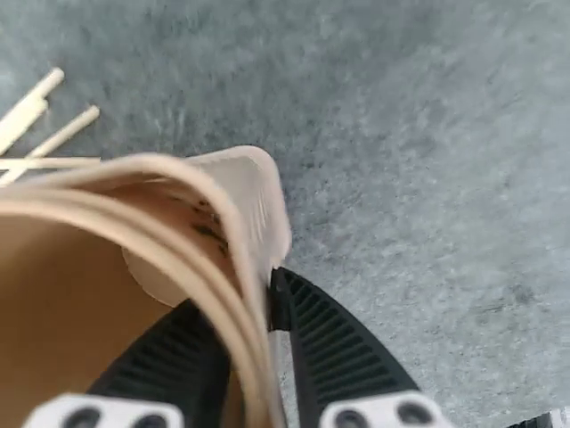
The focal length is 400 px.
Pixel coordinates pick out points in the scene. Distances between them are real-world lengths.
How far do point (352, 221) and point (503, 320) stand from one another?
0.127 meters

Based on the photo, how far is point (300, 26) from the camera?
0.735ft

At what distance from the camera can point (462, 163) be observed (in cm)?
24.8

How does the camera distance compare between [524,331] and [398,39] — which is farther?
[524,331]

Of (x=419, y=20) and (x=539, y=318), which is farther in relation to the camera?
(x=539, y=318)

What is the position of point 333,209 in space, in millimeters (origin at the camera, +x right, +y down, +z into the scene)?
(24, -3, 247)

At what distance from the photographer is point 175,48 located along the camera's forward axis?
22.1 cm

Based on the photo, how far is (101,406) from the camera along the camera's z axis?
72 millimetres

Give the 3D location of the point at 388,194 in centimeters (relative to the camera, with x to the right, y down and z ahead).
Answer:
(5.8, -1.2, 24.8)

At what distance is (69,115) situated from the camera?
8.80 inches

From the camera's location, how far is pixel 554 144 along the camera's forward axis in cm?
24.9

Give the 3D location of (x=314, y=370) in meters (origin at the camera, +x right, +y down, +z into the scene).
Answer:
(0.005, 0.035, 0.090)

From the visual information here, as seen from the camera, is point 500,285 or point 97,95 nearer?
point 97,95

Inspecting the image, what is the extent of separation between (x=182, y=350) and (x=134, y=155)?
166 mm

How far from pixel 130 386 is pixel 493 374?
10.84 inches

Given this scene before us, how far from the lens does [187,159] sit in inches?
9.18

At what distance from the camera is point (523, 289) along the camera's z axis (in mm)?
269

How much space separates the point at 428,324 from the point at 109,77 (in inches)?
9.73

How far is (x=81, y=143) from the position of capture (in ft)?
0.746

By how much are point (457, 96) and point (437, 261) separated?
0.102 m

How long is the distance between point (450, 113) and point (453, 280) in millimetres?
106
